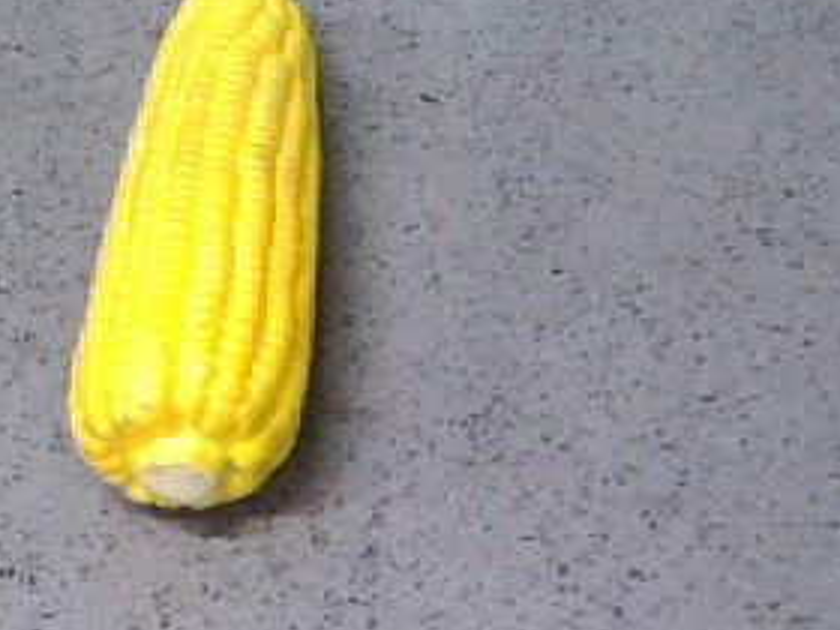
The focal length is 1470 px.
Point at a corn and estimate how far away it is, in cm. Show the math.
Pixel: (199, 322)
Endpoints: (112, 211), (316, 248)
Apparent size = sqrt((316 - 112)^2 + (248 - 211)^2) = 207 px
True size: about 4.7 cm
Distance from the camera = focal length * true size / apparent size = 1470 * 4.7 / 207 = 33.4 cm
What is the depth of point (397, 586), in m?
0.318
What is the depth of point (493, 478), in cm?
33.5
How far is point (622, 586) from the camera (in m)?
0.316
